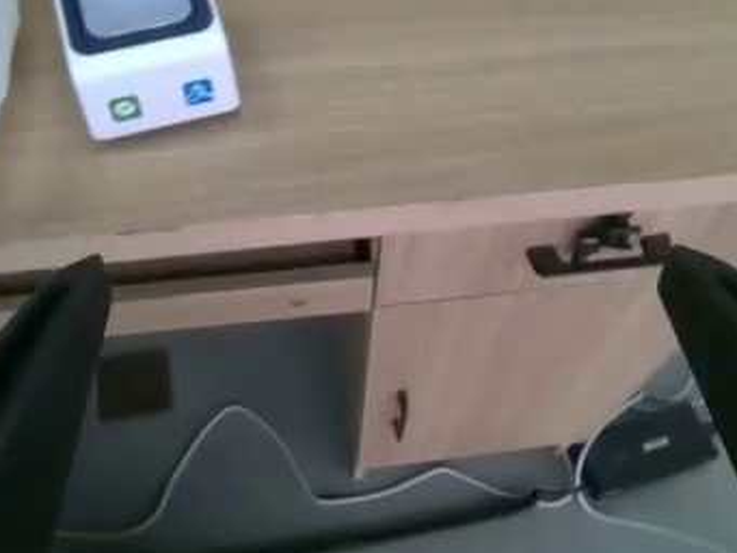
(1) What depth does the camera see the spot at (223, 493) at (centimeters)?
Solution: 91.8 cm.
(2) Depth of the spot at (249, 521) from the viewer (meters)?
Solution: 0.905 m.
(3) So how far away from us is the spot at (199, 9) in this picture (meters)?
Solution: 0.404 m.
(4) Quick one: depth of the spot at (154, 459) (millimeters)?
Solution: 919 mm.
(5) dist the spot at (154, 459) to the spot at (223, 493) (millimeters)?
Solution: 103 mm.
